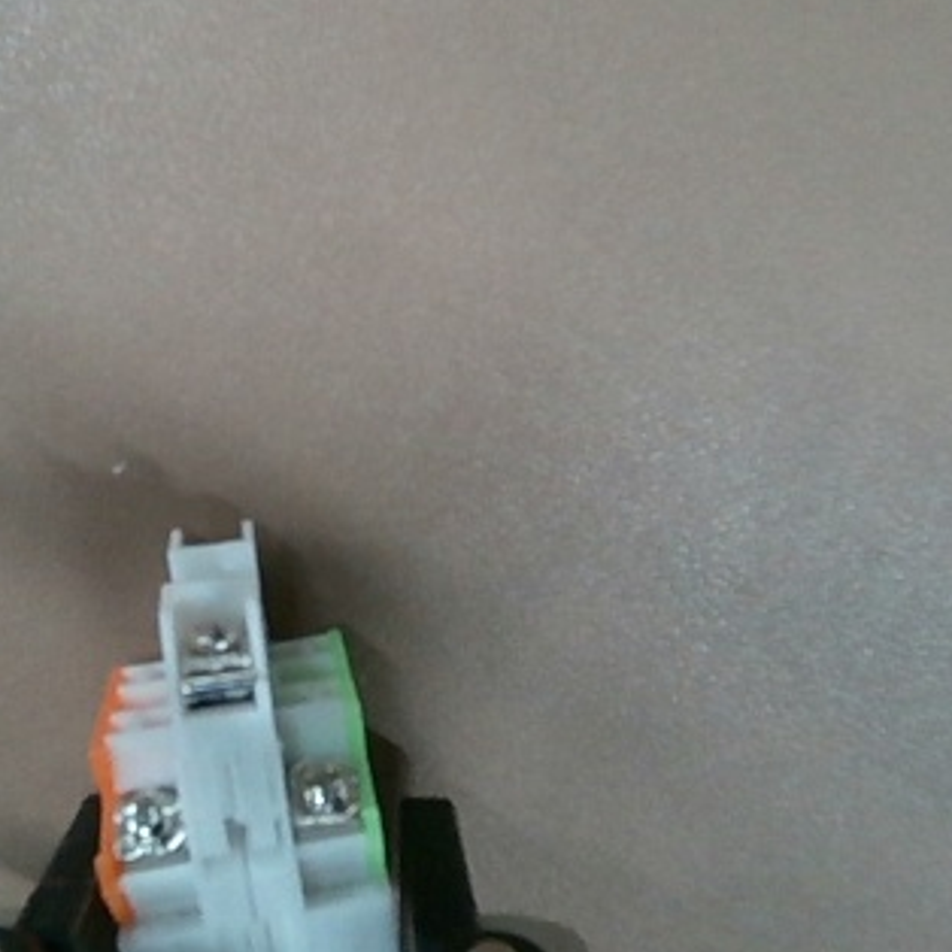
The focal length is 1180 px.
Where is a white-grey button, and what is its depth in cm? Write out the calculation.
Location: (241, 786)
Edges: (99, 868), (381, 811)
Span in the image = √((381 - 99)² + (868 - 811)²) = 288 px
Actual span ≈ 3.1 cm
Depth = focal length · actual span / span in the image = 1180 · 3.1 / 288 = 12.7 cm
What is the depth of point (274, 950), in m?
0.127
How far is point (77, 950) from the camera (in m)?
0.126
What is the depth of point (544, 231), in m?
0.149
